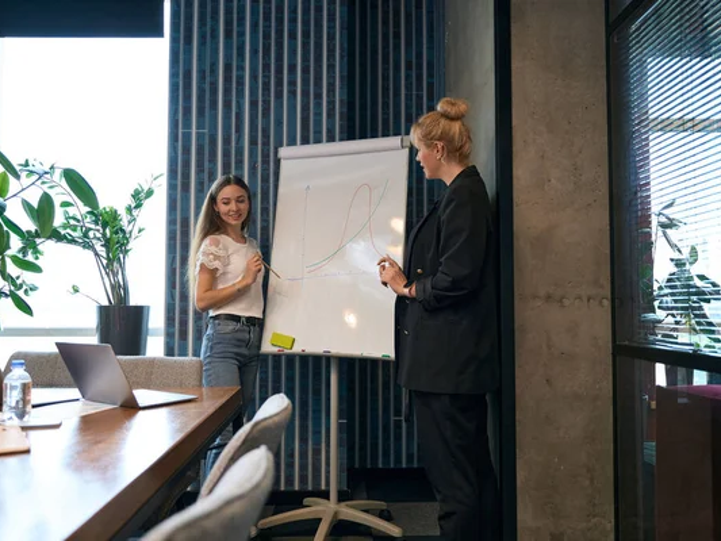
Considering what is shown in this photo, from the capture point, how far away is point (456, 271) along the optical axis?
2.24 metres

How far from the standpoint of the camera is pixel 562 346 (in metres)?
2.46

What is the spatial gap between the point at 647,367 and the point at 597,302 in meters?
0.36

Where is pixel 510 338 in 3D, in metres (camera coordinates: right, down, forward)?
(0.54, 0.25, 2.45)

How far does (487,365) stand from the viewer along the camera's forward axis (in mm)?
2292

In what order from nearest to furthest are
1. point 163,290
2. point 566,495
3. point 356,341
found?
point 566,495 < point 356,341 < point 163,290

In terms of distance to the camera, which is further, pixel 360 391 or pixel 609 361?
pixel 360 391

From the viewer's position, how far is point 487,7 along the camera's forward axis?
2662mm

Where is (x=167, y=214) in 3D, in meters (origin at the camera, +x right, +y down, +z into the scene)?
(-0.99, -0.29, 3.44)

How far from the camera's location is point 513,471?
2437mm

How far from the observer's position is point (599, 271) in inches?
96.9

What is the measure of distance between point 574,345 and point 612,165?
26.2 inches

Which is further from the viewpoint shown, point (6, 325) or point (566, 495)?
point (6, 325)

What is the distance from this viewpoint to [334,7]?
3.52 meters

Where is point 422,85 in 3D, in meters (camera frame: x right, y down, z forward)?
(0.36, -1.08, 3.93)

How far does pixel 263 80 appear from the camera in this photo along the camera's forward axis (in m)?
3.52

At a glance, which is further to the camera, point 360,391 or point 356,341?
point 360,391

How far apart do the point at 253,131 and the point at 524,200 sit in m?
1.60

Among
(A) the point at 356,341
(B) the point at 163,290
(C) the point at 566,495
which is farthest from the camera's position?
(B) the point at 163,290

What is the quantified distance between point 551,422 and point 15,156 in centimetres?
340

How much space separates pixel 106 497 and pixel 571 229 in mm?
2026

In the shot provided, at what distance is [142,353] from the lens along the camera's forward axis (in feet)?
11.0

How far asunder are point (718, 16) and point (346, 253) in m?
1.78
